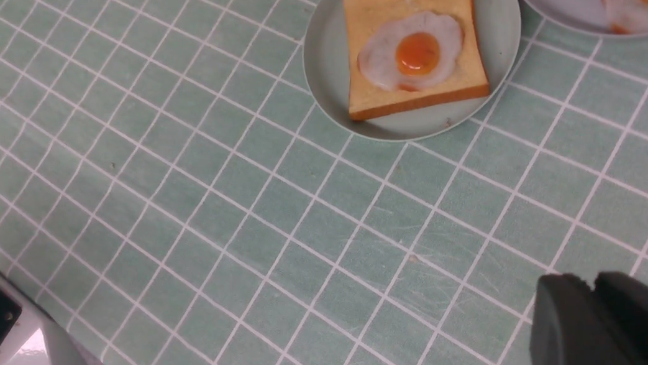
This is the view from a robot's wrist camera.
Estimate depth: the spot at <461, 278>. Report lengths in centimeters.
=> 42.4 centimeters or so.
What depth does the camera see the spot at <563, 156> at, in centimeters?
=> The camera is 42.2 centimeters from the spot at <563, 156>.
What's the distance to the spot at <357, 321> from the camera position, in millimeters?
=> It's 443 millimeters away.
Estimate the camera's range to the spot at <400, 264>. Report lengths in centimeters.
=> The depth is 44.3 centimeters.
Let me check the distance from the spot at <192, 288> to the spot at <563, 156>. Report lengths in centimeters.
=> 32.9 centimeters
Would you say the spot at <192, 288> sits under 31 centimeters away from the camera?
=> Nope.
